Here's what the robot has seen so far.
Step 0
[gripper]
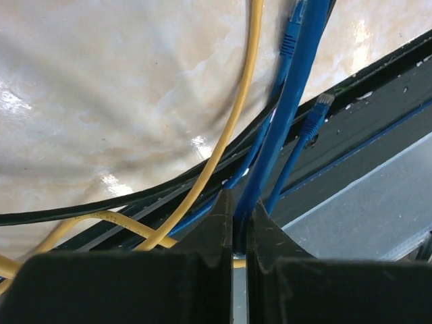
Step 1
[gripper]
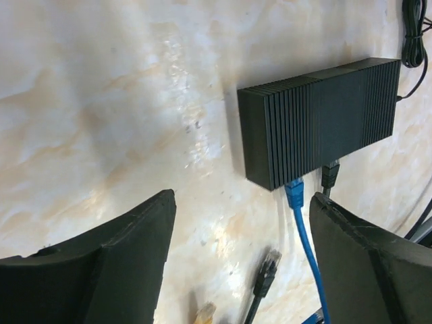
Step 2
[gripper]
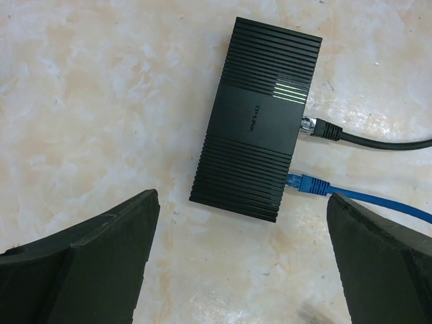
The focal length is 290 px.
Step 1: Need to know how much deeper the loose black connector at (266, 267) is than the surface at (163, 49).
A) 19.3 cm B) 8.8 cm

B)

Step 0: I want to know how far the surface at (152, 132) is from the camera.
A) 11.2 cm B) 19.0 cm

B)

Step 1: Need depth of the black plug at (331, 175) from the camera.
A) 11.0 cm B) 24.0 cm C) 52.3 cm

B)

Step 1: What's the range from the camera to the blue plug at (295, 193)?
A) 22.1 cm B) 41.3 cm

A)

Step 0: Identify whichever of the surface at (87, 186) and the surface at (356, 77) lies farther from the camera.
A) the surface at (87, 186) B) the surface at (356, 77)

B)

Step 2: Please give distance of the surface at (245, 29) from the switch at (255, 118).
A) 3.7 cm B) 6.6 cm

B)

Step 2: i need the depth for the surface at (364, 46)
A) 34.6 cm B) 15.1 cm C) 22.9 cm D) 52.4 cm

C)

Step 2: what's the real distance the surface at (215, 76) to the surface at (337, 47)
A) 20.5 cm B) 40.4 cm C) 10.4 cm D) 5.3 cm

C)

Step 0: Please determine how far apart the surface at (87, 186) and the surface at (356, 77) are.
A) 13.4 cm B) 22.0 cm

B)

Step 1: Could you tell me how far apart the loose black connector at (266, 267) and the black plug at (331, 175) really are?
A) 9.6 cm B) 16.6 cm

A)

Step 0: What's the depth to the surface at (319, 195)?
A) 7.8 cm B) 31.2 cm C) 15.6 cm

B)

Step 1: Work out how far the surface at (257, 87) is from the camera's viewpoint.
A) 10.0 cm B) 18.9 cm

B)

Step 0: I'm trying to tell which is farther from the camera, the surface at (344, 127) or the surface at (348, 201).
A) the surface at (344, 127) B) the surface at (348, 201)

B)

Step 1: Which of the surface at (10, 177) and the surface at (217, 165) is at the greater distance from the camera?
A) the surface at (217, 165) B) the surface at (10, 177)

A)

